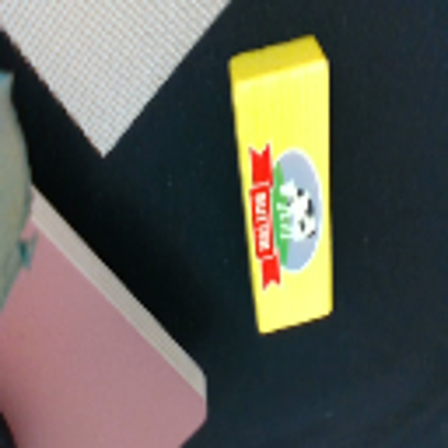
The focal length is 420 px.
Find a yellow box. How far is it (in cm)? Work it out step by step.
Location: (278, 92)
Edge pixels: (241, 184), (325, 183)
Apparent span = √((325 − 241)² + (184 − 183)²) = 84 px
Actual span ≈ 3.0 cm
Depth = focal length × actual span ÷ apparent span = 420 × 3.0 ÷ 84 = 15.0 cm
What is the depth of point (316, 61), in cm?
13.7
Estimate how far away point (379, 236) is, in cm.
17.8
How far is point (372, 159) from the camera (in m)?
0.17
